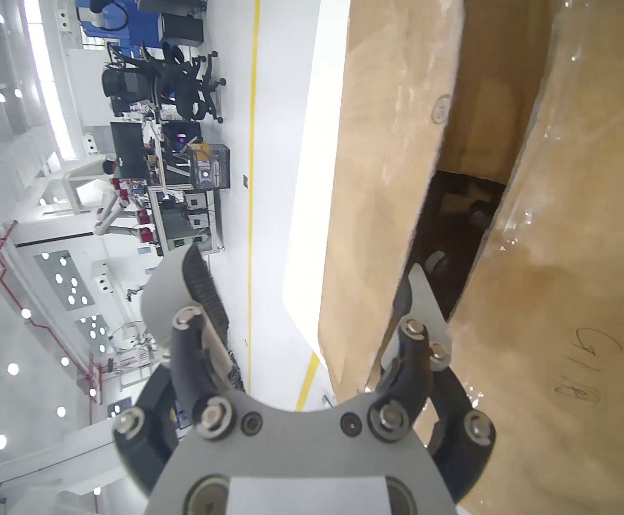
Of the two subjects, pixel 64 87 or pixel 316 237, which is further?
pixel 64 87

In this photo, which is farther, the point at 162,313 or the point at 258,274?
the point at 258,274

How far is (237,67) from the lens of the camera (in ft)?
6.603

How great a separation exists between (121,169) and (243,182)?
1.652 metres

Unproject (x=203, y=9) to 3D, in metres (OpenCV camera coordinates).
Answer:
(-1.136, -2.814, 2.381)

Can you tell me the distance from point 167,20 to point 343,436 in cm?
393.2

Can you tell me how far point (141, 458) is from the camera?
0.060m

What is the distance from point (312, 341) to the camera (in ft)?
2.182

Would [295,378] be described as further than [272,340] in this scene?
No

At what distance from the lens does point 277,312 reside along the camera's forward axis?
2480mm

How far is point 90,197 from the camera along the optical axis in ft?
16.643

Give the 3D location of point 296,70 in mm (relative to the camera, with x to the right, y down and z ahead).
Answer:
(-45, -1154, 1375)

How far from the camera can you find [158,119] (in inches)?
117.74

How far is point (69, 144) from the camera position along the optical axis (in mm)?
4906

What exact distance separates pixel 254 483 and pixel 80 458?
7.241 meters

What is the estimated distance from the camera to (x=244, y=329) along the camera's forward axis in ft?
12.402

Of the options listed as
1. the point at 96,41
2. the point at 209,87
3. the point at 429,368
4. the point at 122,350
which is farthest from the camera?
the point at 122,350

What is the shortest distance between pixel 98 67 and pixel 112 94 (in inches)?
122.70

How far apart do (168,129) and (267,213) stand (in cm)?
238.6

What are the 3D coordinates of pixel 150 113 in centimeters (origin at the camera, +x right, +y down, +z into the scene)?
(-210.5, -200.3, 304.8)

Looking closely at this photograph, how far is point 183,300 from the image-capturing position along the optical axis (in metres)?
0.092

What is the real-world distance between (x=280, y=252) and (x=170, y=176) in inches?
74.51

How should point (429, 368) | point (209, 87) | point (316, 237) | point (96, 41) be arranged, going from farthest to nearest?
point (96, 41)
point (209, 87)
point (316, 237)
point (429, 368)
